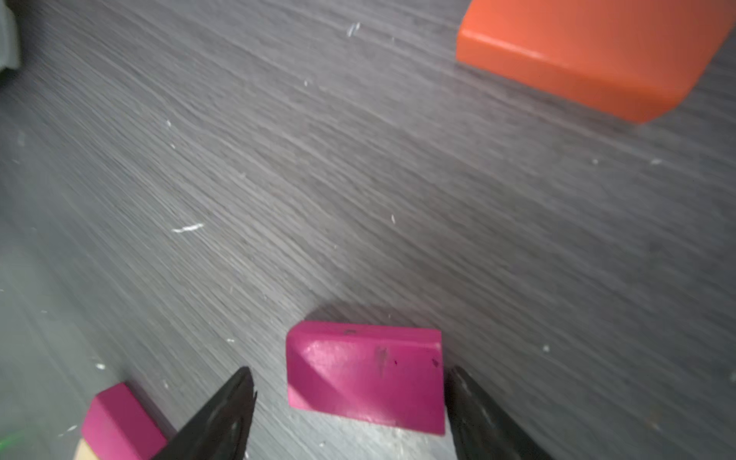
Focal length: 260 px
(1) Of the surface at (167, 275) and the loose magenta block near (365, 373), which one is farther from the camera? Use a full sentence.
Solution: Between the loose magenta block near (365, 373) and the surface at (167, 275), the more distant from the lens is the surface at (167, 275).
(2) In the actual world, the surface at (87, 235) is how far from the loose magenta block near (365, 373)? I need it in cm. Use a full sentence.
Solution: Measured in 3D, the distance from the surface at (87, 235) to the loose magenta block near (365, 373) is 20.3 centimeters.
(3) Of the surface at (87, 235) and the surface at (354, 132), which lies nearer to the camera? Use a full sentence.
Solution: Between the surface at (87, 235) and the surface at (354, 132), the one that comes first in depth is the surface at (354, 132).
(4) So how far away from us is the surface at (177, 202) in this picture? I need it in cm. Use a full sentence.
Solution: From the lens, the surface at (177, 202) is about 14.1 centimeters away.
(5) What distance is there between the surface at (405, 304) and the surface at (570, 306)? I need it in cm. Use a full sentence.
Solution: Taking depth into account, the surface at (405, 304) and the surface at (570, 306) are 5.3 centimeters apart.
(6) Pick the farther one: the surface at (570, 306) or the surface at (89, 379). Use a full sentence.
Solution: Of the surface at (570, 306) and the surface at (89, 379), the one with the larger depth is the surface at (89, 379).
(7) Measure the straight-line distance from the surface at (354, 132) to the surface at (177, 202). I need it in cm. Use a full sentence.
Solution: The direct distance between the surface at (354, 132) and the surface at (177, 202) works out to 10.5 centimeters.
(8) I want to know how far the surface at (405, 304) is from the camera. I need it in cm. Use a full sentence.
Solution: The surface at (405, 304) has a depth from the camera of 10.0 centimeters.
